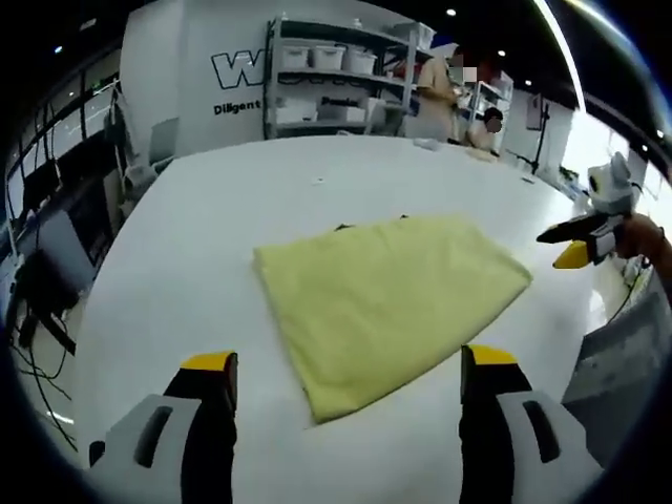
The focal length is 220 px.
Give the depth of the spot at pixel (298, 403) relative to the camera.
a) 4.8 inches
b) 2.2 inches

a

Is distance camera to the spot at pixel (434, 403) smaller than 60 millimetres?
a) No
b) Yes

a

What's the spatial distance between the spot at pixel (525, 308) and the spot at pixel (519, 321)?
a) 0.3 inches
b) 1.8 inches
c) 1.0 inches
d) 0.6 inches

c

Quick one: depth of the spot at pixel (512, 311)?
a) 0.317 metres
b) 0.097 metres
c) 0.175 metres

c

